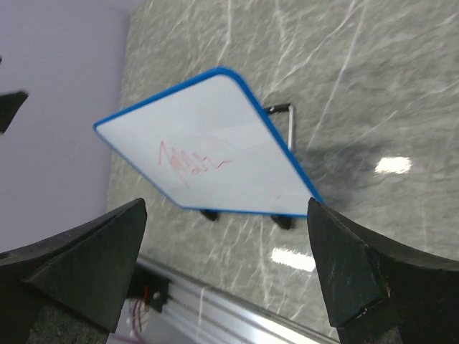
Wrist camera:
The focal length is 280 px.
* **the whiteboard at (201, 139) horizontal offset from tool tip (m; use signs: + is right):** -0.03
* **the whiteboard at (201, 139) distance to camera (m):** 0.31
